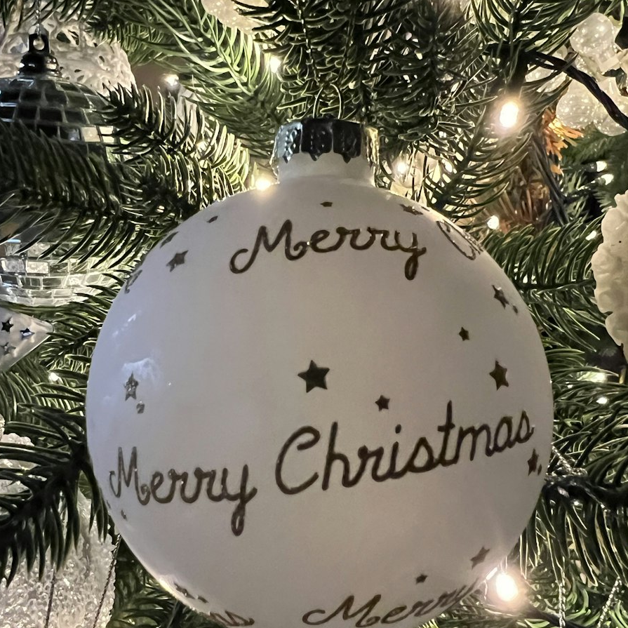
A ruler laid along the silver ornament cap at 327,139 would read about 18 mm.
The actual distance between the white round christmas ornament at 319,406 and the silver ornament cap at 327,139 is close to 52 mm.
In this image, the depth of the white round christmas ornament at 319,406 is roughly 174 mm.
